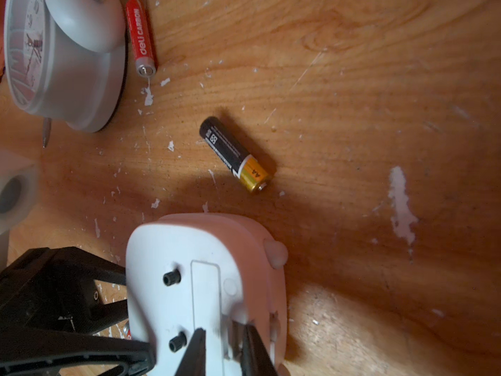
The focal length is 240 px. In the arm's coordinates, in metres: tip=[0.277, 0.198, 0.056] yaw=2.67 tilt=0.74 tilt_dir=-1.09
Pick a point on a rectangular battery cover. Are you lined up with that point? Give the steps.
Rectangular battery cover: at (205, 291)
Where the gripper would land if lowered vertically: (231, 337)
Error right in the picture ~ -0.013 m
Error up in the picture ~ 0.015 m
Picture right, in the arm's axes = (cos(yaw), sin(yaw)) = (cos(2.67), sin(2.67)) = (-0.891, 0.454)
Picture up, in the arm's axes = (-sin(yaw), cos(yaw)) = (-0.454, -0.891)
Move = error right * picture right + error up * picture up = -0.013 * (-0.891, 0.454) + 0.015 * (-0.454, -0.891) = (0.005, -0.019) m
New position = tip + move = (0.277, 0.198) + (0.005, -0.019) = (0.282, 0.179) m
Length of the move = sqrt(0.005**2 + (-0.019)**2) = 0.01965 m
Lined up (within 0.02 m)? 0.01965 < 0.02, so yes
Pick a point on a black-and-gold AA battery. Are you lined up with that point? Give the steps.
Black-and-gold AA battery: at (234, 154)
Where the gripper would land if lowered vertically: (231, 337)
Error right in the picture ~ -0.017 m
Error up in the picture ~ 0.073 m
Picture right, in the arm's axes = (cos(yaw), sin(yaw)) = (cos(2.67), sin(2.67)) = (-0.891, 0.454)
Picture up, in the arm's axes = (-sin(yaw), cos(yaw)) = (-0.454, -0.891)
Move = error right * picture right + error up * picture up = -0.017 * (-0.891, 0.454) + 0.073 * (-0.454, -0.891) = (-0.018, -0.073) m
New position = tip + move = (0.277, 0.198) + (-0.018, -0.073) = (0.259, 0.125) m
Length of the move = sqrt((-0.018)**2 + (-0.073)**2) = 0.075 m
Lined up (within 0.02 m)? 0.075 >= 0.02, so no
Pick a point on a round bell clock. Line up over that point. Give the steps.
Round bell clock: at (60, 62)
Where the gripper would land if lowered vertically: (231, 337)
Error right in the picture ~ -0.142 m
Error up in the picture ~ 0.139 m
Picture right, in the arm's axes = (cos(yaw), sin(yaw)) = (cos(2.67), sin(2.67)) = (-0.891, 0.454)
Picture up, in the arm's axes = (-sin(yaw), cos(yaw)) = (-0.454, -0.891)
Move = error right * picture right + error up * picture up = -0.142 * (-0.891, 0.454) + 0.139 * (-0.454, -0.891) = (0.063, -0.188) m
New position = tip + move = (0.277, 0.198) + (0.063, -0.188) = (0.340, 0.010) m
Length of the move = sqrt(0.063**2 + (-0.188)**2) = 0.198 m
Lined up to begin with (within 0.02 m)? 0.198 >= 0.02, so no
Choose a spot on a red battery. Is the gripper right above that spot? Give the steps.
Red battery: at (142, 36)
Where the gripper would land if lowered vertically: (231, 337)
Error right in the picture ~ -0.097 m
Error up in the picture ~ 0.157 m
Picture right, in the arm's axes = (cos(yaw), sin(yaw)) = (cos(2.67), sin(2.67)) = (-0.891, 0.454)
Picture up, in the arm's axes = (-sin(yaw), cos(yaw)) = (-0.454, -0.891)
Move = error right * picture right + error up * picture up = -0.097 * (-0.891, 0.454) + 0.157 * (-0.454, -0.891) = (0.015, -0.184) m
New position = tip + move = (0.277, 0.198) + (0.015, -0.184) = (0.292, 0.014) m
Length of the move = sqrt(0.015**2 + (-0.184)**2) = 0.185 m
Lined up (within 0.02 m)? 0.185 >= 0.02, so no
